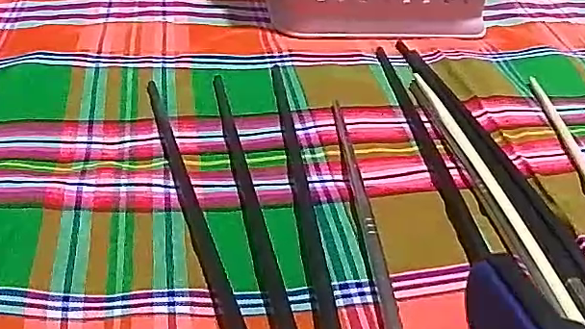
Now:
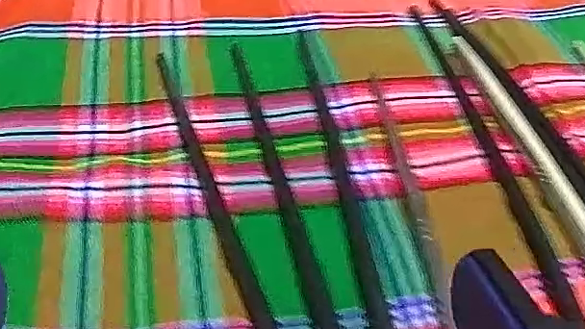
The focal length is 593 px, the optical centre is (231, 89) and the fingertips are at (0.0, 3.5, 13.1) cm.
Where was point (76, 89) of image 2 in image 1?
[77, 108]
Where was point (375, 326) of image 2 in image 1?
[319, 302]
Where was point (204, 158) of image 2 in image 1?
[182, 165]
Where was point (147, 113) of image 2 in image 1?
[136, 129]
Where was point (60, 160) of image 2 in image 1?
[59, 162]
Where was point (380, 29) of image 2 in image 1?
[347, 66]
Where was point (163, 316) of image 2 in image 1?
[137, 285]
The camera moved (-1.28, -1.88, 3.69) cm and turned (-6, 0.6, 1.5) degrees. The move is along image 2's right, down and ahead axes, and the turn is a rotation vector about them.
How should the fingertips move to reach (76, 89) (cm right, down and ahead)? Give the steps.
In image 1: (77, 108)
Lens distortion: small
Without the rotation = (77, 108) rotated by (6, -0.6, -1.5) degrees = (70, 50)
Parallax in y = 50 - 89 = -39 px
Pixels from centre = 50 - 89 = -39 px
Depth = (focal length * move down - pixels from centre * move ahead) / parallax = (593 * (-1.88) - (-39) * 3.69) / (-39) = (-1114.84 - (-143.91)) / (-39) = -970.93 / (-39) = 24.9 cm
Right of the camera = (x - centre x) * depth / focal length = (76 - 231) * 24.9 / 593 = -6.5 cm
Down from the camera = (y - centre y) * depth / focal length = (89 - 89) * 24.9 / 593 = 0.0 cm
Offset = (right, down, depth) - fingertips = (-6.5, 0.0, 24.9) - (0.0, 3.5, 13.1) = (-6.5, -3.5, 11.8) cm
Between the fingers? no
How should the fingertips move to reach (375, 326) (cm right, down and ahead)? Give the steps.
In image 1: (319, 302)
Lens distortion: too large to triangulate
Estimated depth: about 15.9 cm
Right of the camera: about 4.2 cm
Down from the camera: about 6.9 cm
Offset = (right, down, depth) - fingertips = (4.2, 6.9, 15.9) - (0.0, 3.5, 13.1) = (4.2, 3.4, 2.8) cm
Between the fingers? no
